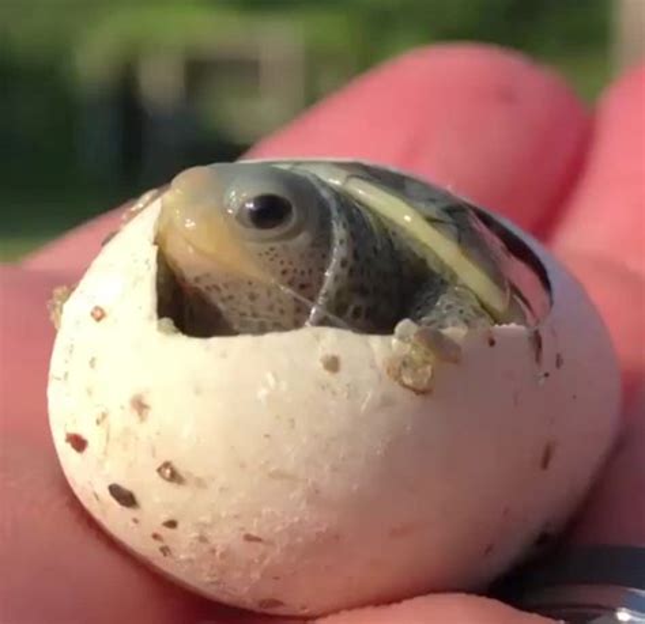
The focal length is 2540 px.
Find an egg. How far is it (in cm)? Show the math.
Location: (325, 439)
Opposite edges: (52, 423), (607, 452)
Size in pixels = √((607 - 52)² + (452 - 423)²) = 556 px
Physical size ≈ 3.0 cm
Distance from the camera = focal length · physical size / size in pixels = 2540 · 3.0 / 556 = 13.7 cm
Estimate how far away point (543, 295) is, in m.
0.148
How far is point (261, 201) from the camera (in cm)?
13.6
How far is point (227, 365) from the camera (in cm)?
13.4
